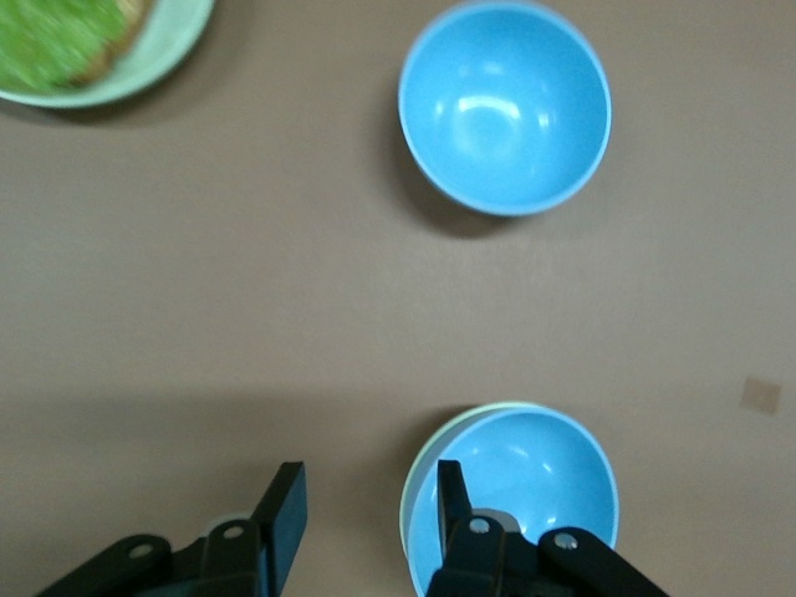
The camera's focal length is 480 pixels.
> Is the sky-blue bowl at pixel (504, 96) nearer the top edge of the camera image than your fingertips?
Yes.
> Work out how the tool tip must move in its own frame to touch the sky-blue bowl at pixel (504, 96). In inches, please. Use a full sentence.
To touch the sky-blue bowl at pixel (504, 96), the robot must shift its gripper 3.2 inches to the right, 7.6 inches up and 7.5 inches forward.
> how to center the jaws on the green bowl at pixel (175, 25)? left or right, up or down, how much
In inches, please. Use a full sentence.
Relative to where the gripper currently aims, the green bowl at pixel (175, 25) lies 5.6 inches to the left and 9.3 inches up.
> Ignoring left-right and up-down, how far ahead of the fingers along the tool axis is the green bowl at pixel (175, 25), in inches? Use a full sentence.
Measured along the approach axis, the fingertips are short of the green bowl at pixel (175, 25) by 7.0 inches.
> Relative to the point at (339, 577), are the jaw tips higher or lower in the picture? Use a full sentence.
The jaw tips are higher in the picture.
